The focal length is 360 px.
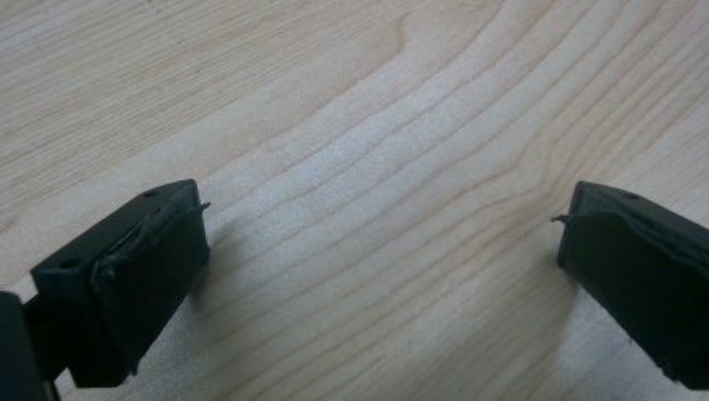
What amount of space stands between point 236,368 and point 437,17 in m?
0.13

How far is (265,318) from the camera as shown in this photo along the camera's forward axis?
91 millimetres

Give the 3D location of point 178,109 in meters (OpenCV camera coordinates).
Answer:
(-0.055, -0.029, 0.113)

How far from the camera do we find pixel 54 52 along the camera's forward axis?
0.394ft

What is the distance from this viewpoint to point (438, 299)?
0.305ft

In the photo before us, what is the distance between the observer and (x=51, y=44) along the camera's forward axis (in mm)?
121

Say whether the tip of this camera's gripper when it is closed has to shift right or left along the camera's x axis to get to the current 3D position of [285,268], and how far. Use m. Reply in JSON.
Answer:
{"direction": "left", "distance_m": 0.028}

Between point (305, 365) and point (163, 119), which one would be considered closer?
point (305, 365)

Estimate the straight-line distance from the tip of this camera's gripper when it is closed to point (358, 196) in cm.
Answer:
1.3

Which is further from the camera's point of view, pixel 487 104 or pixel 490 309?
pixel 487 104

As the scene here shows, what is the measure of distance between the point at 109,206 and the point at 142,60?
0.05 meters

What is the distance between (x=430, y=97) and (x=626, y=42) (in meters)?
0.07

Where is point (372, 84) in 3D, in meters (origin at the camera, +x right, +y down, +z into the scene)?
(0.006, -0.038, 0.118)

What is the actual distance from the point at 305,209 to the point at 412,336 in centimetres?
4.4

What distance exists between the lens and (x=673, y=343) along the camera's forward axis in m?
0.06

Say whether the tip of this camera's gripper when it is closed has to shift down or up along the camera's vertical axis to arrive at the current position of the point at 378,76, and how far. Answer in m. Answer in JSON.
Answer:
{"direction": "up", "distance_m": 0.043}

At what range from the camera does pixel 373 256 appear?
9.7 centimetres

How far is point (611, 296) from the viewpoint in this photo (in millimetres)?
72

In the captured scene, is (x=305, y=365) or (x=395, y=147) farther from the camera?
(x=395, y=147)

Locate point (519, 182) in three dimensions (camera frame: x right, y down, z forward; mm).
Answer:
(48, -5, 105)

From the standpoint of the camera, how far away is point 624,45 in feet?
0.41

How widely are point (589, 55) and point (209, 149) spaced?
5.09 inches

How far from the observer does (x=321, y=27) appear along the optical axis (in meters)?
0.13

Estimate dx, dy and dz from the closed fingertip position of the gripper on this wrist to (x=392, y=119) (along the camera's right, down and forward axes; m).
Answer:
(0.002, -0.027, 0.001)
